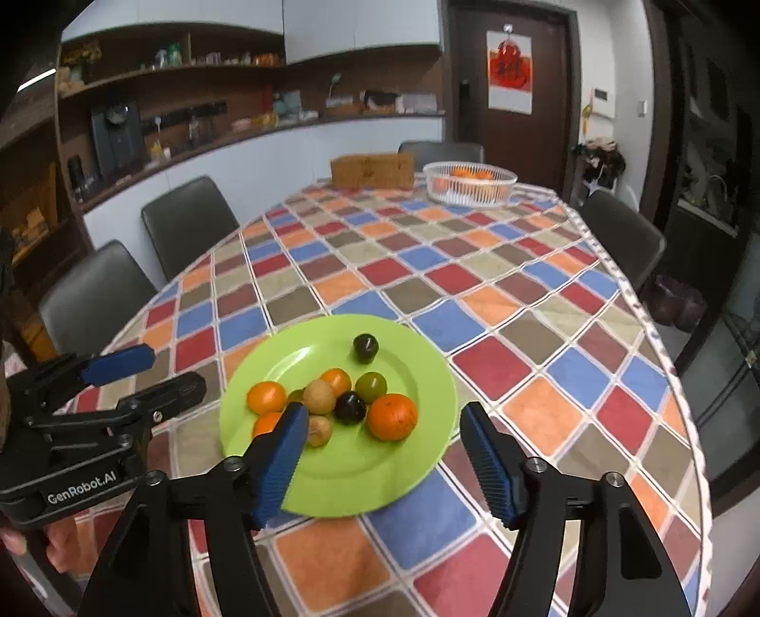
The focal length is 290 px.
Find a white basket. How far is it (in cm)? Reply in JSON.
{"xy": [450, 189], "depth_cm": 70.2}
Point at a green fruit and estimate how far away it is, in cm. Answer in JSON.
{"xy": [370, 386], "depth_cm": 24.9}
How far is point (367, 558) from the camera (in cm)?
16.1
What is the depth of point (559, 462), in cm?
20.2
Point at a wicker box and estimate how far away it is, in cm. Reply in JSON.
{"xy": [355, 170], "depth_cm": 80.0}
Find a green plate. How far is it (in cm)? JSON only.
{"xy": [349, 476], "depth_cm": 20.4}
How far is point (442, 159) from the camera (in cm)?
102.7
